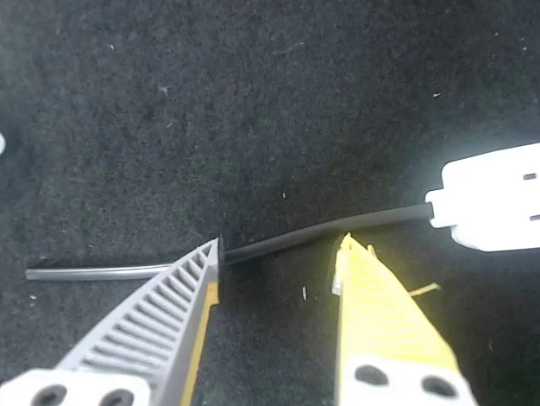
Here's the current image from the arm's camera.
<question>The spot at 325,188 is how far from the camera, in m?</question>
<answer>0.135m</answer>
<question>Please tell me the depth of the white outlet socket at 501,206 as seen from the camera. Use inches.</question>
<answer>4.5in</answer>
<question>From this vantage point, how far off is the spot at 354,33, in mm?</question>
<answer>135mm</answer>
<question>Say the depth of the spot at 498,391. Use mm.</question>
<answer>134mm</answer>
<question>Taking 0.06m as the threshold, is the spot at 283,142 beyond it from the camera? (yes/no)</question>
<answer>yes</answer>
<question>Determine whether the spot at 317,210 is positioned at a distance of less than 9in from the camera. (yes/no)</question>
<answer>yes</answer>
